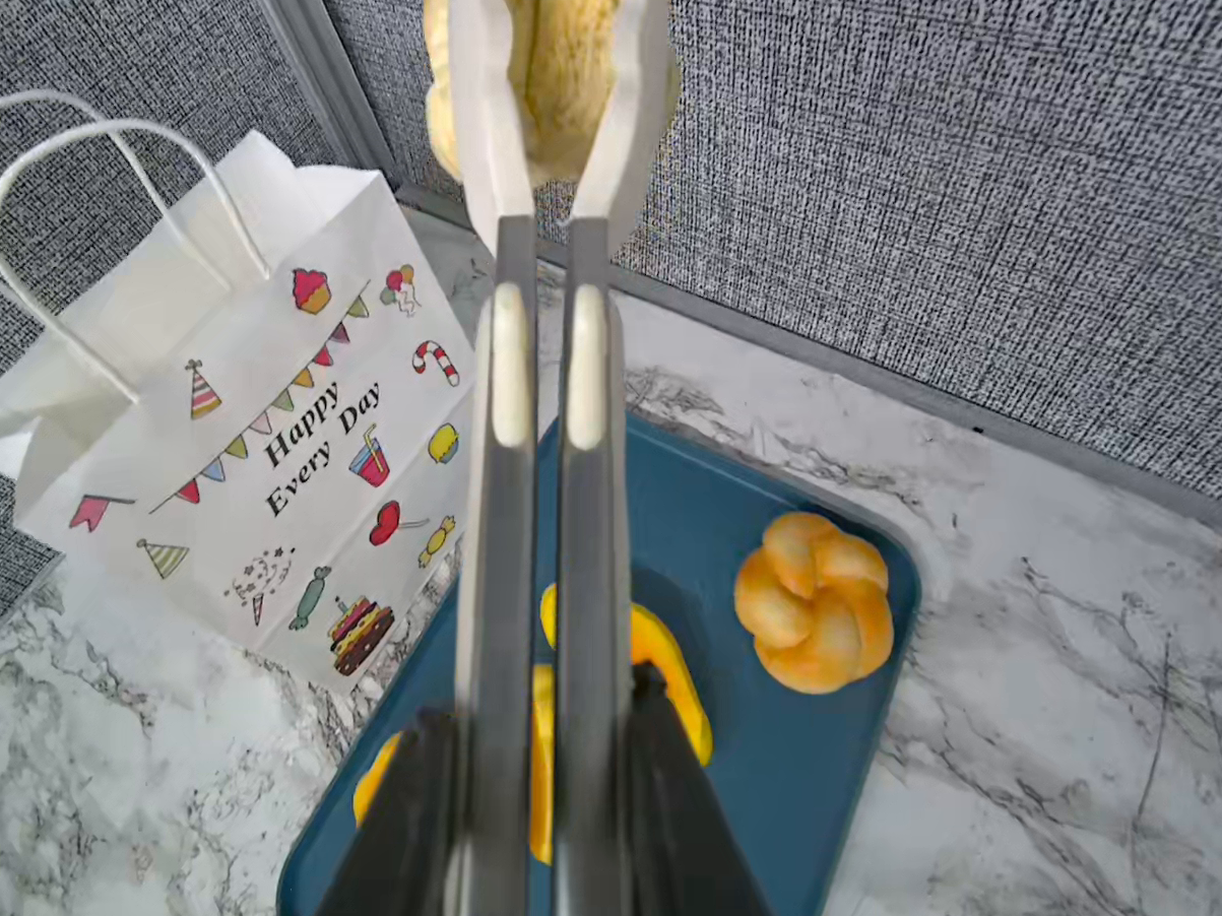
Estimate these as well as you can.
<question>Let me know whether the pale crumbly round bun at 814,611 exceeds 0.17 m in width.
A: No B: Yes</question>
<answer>A: No</answer>
